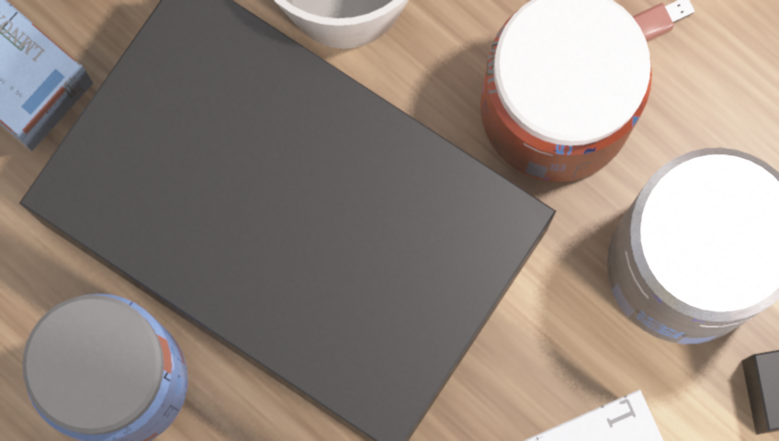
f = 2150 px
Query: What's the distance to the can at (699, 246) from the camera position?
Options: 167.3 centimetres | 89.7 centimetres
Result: 89.7 centimetres
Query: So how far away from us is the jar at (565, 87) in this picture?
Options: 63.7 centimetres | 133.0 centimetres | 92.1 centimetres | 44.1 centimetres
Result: 92.1 centimetres
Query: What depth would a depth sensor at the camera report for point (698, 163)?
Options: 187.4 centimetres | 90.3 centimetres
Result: 90.3 centimetres
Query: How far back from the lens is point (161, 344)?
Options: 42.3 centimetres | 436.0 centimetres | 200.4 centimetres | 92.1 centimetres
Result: 92.1 centimetres
